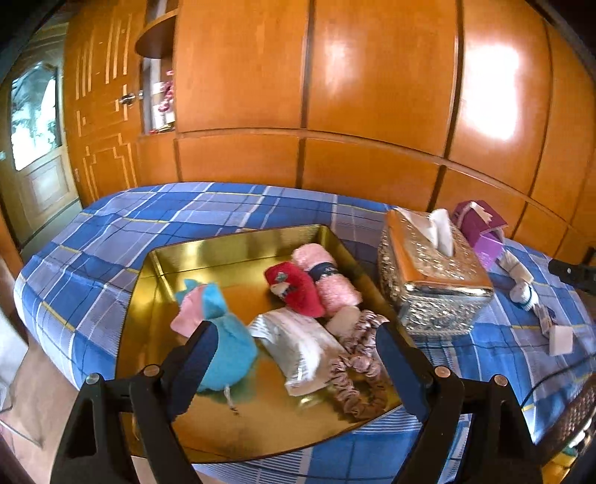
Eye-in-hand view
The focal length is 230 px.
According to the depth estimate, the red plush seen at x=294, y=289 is 26.1 cm from the camera.
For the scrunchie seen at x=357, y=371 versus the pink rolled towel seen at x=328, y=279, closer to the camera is the scrunchie.
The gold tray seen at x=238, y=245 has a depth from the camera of 33.6 cm.
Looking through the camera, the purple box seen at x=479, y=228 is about 24.8 cm away.
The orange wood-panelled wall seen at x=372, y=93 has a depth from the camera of 42.1 cm.
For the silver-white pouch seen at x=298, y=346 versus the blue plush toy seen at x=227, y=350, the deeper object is the silver-white pouch.
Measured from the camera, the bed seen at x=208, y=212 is 48.2 cm away.
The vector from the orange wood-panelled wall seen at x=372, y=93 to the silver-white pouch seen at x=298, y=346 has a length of 56.0 cm.
